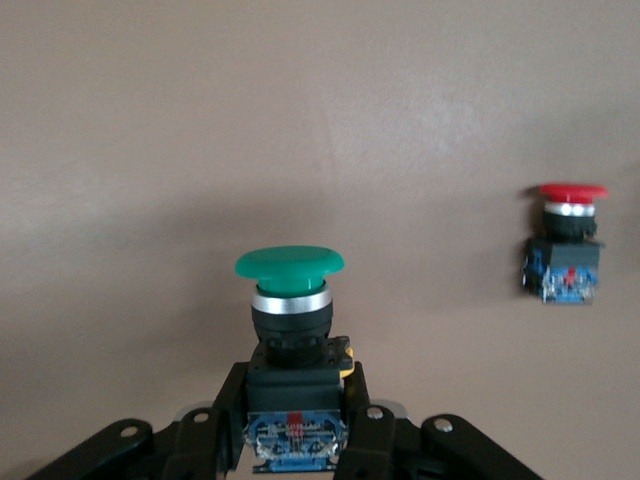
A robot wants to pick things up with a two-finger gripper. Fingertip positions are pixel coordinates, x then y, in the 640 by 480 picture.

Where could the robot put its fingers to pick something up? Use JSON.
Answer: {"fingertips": [[506, 249], [604, 257]]}

